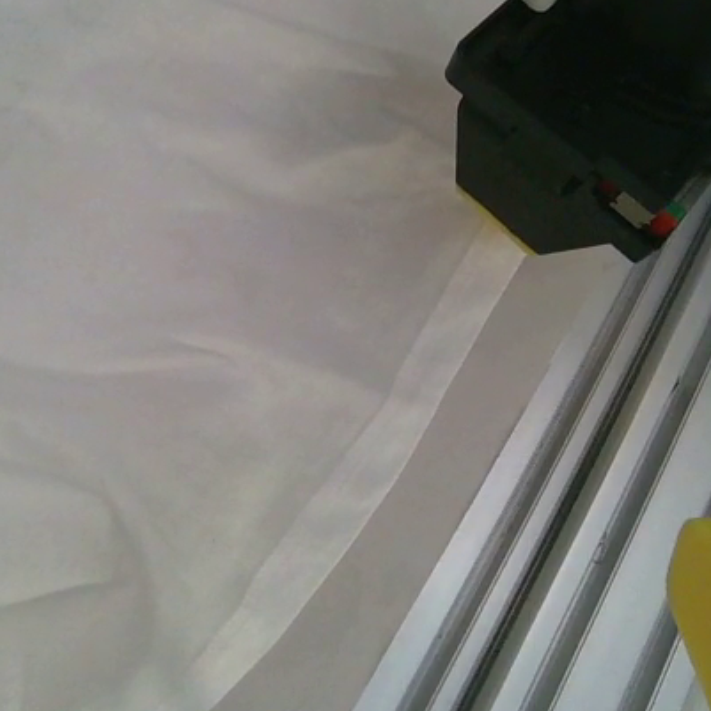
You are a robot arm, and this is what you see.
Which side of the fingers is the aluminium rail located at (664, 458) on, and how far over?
Right by 127 millimetres
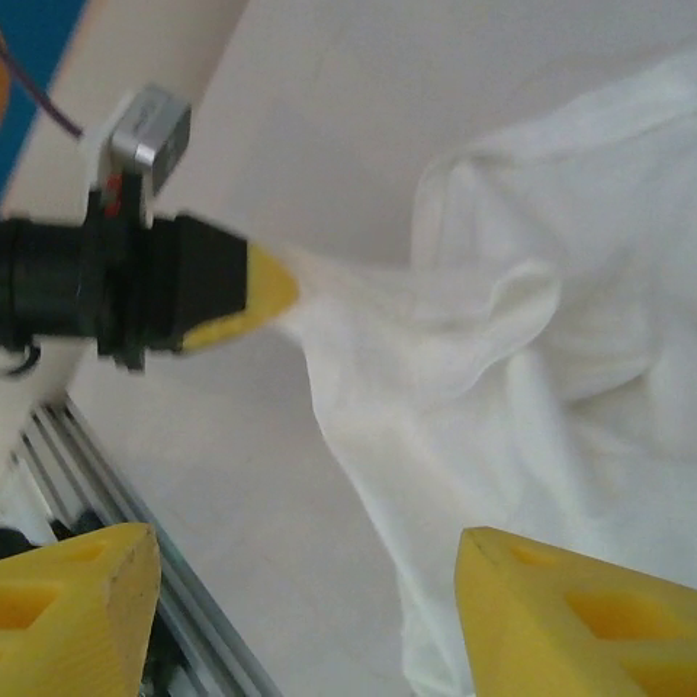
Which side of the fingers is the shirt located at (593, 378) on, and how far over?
Right by 136 millimetres
